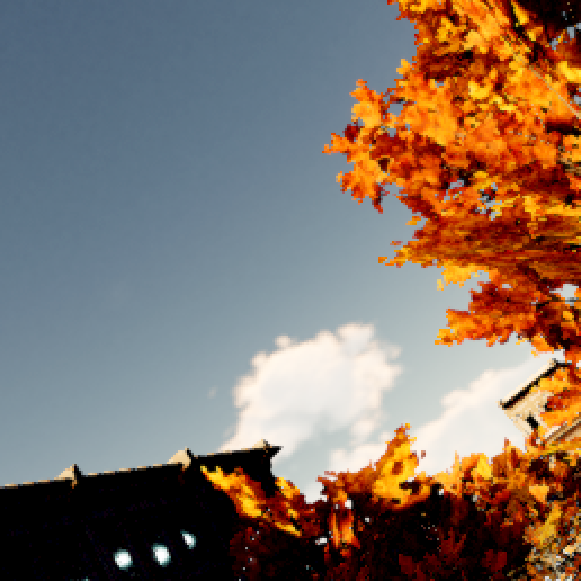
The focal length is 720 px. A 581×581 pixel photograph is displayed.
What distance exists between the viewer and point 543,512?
3623 cm

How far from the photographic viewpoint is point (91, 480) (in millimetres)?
21307

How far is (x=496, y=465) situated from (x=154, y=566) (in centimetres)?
2075

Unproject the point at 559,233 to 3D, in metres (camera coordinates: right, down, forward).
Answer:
(2.51, -0.51, 6.85)

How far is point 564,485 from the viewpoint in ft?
160

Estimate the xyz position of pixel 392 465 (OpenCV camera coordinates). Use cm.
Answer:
(273, 473, 1900)

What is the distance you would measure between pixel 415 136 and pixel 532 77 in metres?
1.12

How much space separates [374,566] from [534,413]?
38.6 meters

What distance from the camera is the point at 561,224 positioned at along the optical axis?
22.0 ft

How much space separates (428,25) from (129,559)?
16612 mm

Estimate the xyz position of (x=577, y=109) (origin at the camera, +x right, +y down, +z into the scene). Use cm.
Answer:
(251, -156, 651)

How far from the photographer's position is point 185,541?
2335 cm

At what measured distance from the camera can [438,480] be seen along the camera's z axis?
26336 mm

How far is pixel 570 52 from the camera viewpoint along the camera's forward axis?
267 inches

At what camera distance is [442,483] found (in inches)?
1030

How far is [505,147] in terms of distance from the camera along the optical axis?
6877 millimetres

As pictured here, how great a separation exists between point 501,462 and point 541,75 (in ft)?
108
